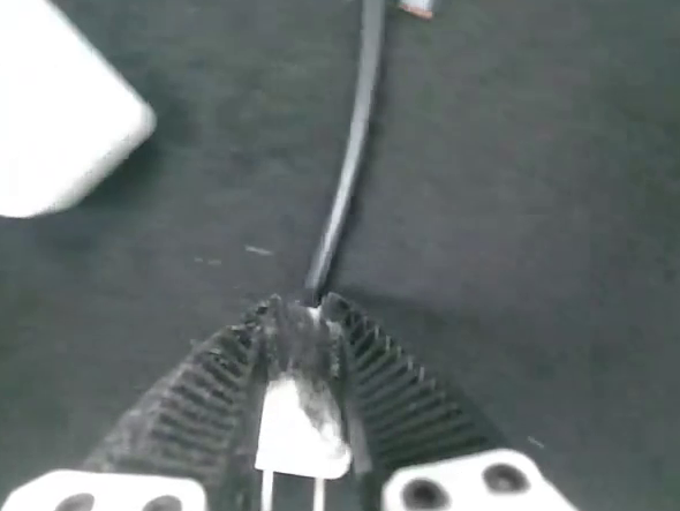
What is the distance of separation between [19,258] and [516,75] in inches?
4.61

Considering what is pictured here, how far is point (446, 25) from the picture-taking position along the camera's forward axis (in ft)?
0.36

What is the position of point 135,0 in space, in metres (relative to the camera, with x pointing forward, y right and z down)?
(0.106, -0.042, -0.052)

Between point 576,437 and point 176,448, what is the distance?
101mm

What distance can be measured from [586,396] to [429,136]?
0.08m

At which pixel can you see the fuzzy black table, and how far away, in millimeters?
(558, 205), 121 millimeters

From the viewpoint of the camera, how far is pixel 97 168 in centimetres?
10.3

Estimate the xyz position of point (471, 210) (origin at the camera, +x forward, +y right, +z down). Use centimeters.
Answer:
(12.0, 3.0, -1.0)

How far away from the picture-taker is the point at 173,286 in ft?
0.40

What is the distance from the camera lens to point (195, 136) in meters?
0.11

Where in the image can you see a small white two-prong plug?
[294,430]

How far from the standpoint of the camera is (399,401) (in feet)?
0.31

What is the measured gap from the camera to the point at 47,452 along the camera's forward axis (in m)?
0.13

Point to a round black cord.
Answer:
(348, 171)

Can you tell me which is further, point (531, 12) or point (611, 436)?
point (611, 436)

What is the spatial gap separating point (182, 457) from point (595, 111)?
0.11m

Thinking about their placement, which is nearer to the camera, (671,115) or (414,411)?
(414,411)

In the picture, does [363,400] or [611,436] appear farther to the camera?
[611,436]

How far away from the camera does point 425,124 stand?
115mm

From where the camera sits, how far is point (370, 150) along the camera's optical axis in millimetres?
116
